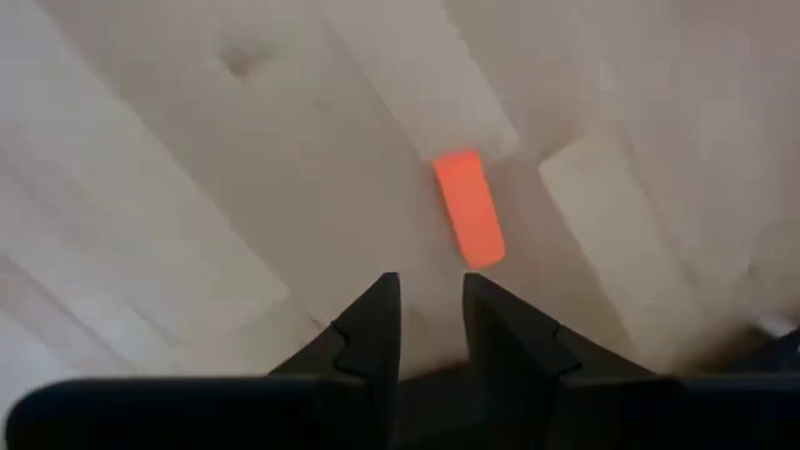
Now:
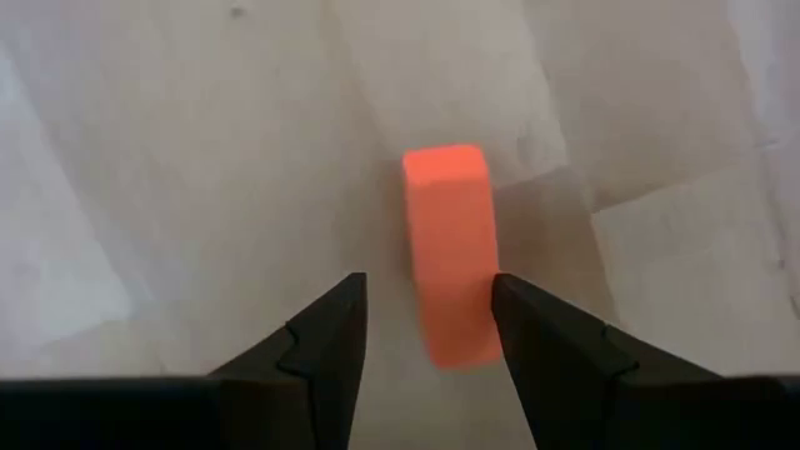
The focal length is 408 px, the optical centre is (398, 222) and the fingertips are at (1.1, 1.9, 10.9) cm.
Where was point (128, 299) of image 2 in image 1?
[283, 284]
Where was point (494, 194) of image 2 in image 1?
[486, 177]
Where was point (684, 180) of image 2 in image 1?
[582, 137]
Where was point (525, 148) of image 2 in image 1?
[496, 143]
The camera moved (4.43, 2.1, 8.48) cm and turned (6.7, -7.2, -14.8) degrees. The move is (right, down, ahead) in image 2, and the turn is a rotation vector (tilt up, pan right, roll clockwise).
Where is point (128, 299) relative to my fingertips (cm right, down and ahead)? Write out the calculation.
Same point in image 1: (283, 284)
Lens distortion: small
With the camera's turn undone = (283, 284) rotated by (-6.7, 7.2, 14.8) degrees = (317, 306)
Parallax in x = 317 - 128 = 189 px
Pixels from centre = 317 - 398 = -81 px
Depth = (focal length * move right - pixels from centre * move ahead) / parallax = (408 * 4.43 - (-81) * 8.48) / 189 = (1807.44 - (-686.88)) / 189 = 2494.32 / 189 = 13.2 cm
Right of the camera ≈ -8.9 cm
Down from the camera ≈ 2.5 cm
From the fingertips = (right, down, depth) - fingertips = (-8.9, 2.5, 13.2) - (1.1, 1.9, 10.9) = (-10.0, 0.6, 2.3) cm
Between the fingers? no
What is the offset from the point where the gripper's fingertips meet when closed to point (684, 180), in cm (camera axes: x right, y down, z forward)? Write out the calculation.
Same point in image 1: (582, 137)
Lens distortion: small
With the camera's turn undone = (582, 137) rotated by (-6.7, 7.2, 14.8) degrees = (656, 240)
Parallax in y = 240 - 180 = 60 px
Pixels from centre = 240 - 222 = 18 px
Depth = (focal length * move down - pixels from centre * move ahead) / parallax = (408 * 2.1 - 18 * 8.48) / 60 = (856.8 - 152.64) / 60 = 704.16 / 60 = 11.7 cm
Right of the camera = (x - centre x) * depth / focal length = (684 - 398) * 11.7 / 408 = 8.2 cm
Down from the camera = (y - centre y) * depth / focal length = (180 - 222) * 11.7 / 408 = -1.2 cm
From the fingertips = (right, down, depth) - fingertips = (8.2, -1.2, 11.7) - (1.1, 1.9, 10.9) = (7.1, -3.1, 0.8) cm
Between the fingers? no
